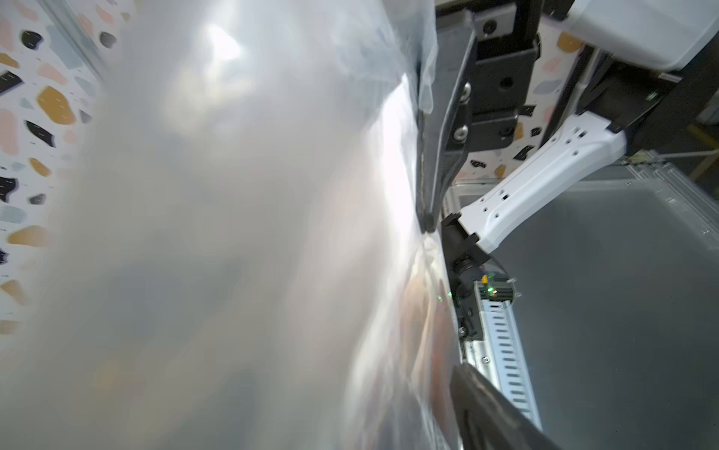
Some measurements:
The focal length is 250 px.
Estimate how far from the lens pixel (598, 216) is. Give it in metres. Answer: 0.554
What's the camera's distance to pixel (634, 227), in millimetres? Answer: 524
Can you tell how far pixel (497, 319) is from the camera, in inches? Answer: 17.3
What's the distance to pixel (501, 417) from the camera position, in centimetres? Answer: 6.7
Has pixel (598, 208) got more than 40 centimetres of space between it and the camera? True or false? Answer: True.
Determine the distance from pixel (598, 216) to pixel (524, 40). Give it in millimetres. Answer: 633
